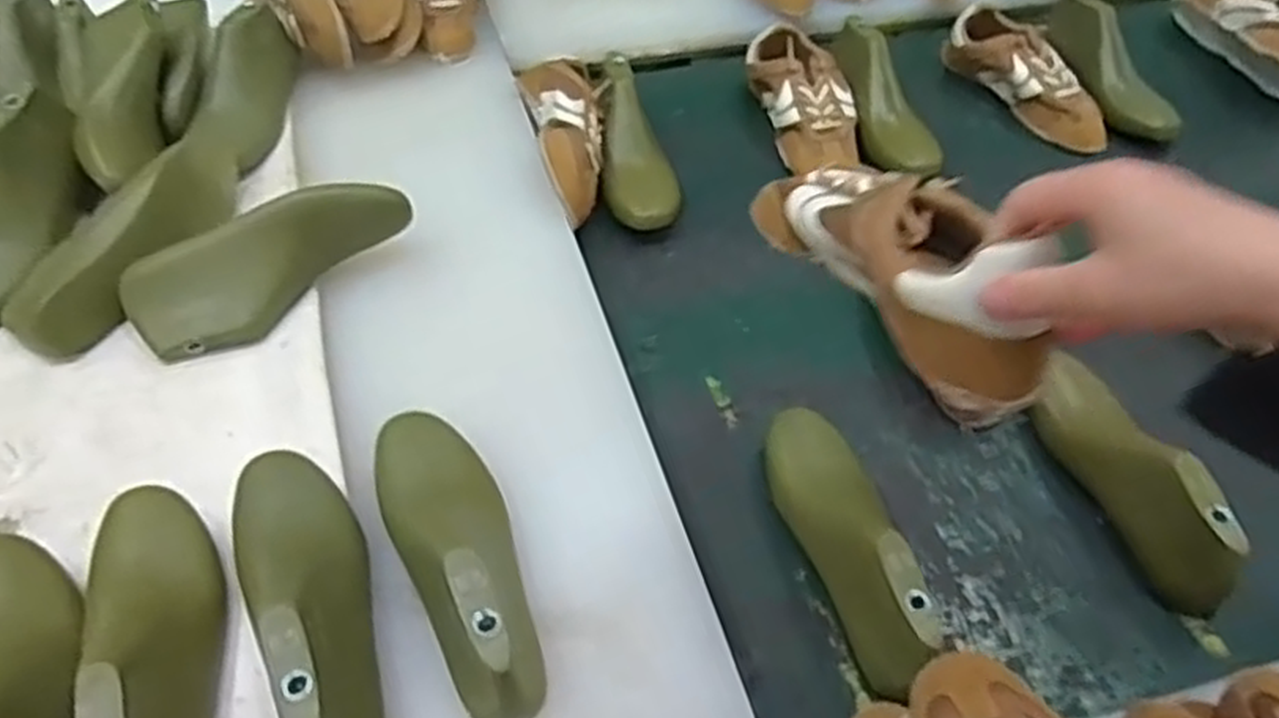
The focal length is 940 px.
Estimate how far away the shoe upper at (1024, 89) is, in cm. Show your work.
Edges: (953, 22), (1108, 141)
Physical size ≈ 22.3 cm
Size in the image = √((1108 - 953)² + (141 - 22)²) = 195 px
Depth = focal length × physical size / size in the image = 940 × 22.3 / 195 = 107.5 cm
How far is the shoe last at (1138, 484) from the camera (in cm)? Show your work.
Edges: (1050, 356), (1230, 595)
Physical size ≈ 23.0 cm
Size in the image = √((1230 - 1050)² + (595 - 356)²) = 299 px
Depth = focal length × physical size / size in the image = 940 × 23.0 / 299 = 72.3 cm
